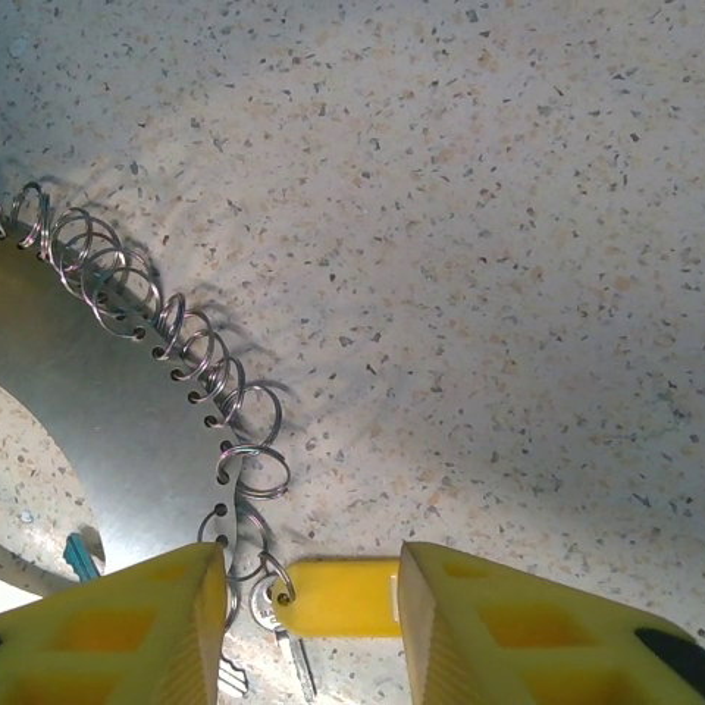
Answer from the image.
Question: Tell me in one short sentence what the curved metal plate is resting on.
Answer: The curved metal plate is on a speckled surface.

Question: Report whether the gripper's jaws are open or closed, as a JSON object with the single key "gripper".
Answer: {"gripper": "open"}

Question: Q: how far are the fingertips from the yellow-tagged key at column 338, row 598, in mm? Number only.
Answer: 89

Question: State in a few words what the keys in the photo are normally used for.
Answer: Opening locks

